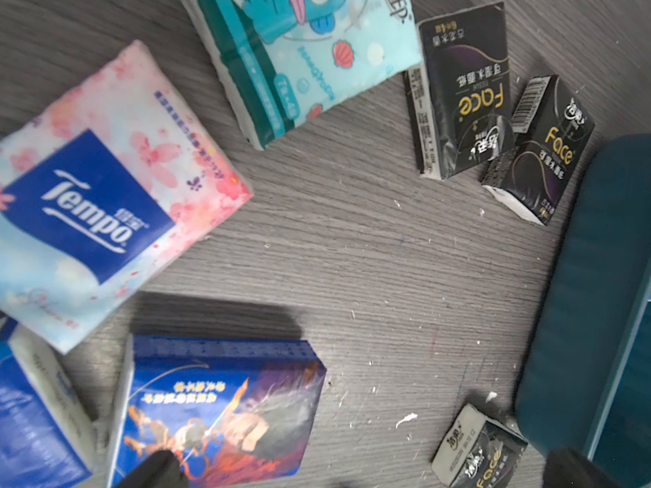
Input: For a two-finger grasp, how wide is the black packet at (460,96)?
[a] 12.1 centimetres [b] 4.8 centimetres [c] 7.7 centimetres
Output: b
Input: How far is the black packet at (460,96) from where the picture was taken?
[a] 17.0 centimetres [b] 9.2 centimetres [c] 31.7 centimetres [d] 4.9 centimetres
Output: a
